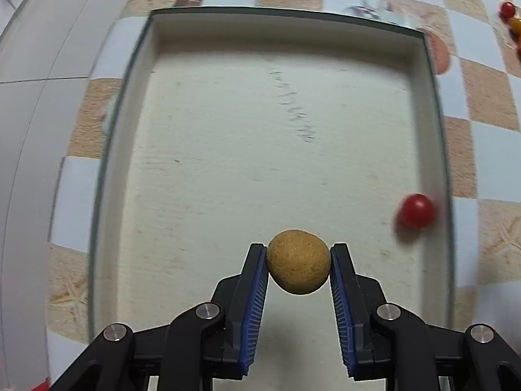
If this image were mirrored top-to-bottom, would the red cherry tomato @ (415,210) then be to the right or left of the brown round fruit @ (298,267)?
right
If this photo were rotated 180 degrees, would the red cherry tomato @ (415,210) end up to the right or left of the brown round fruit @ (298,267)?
left
